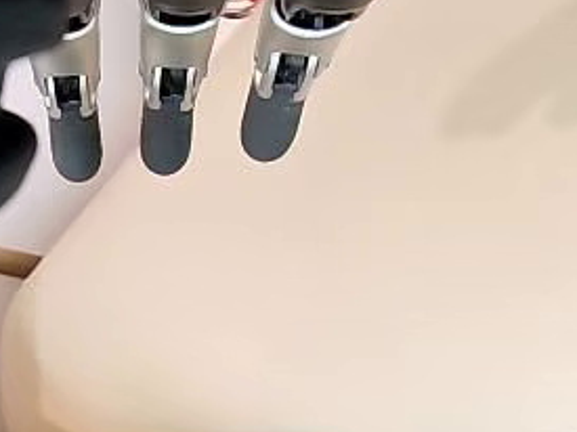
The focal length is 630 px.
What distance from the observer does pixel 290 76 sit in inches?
6.11

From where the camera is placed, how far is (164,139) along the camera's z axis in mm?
192

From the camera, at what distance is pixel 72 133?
168 millimetres

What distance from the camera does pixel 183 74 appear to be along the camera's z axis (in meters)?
0.162

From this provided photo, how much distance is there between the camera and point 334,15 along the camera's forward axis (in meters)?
0.134

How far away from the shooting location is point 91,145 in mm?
177

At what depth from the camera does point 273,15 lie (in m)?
0.136

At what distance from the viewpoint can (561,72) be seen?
228 millimetres
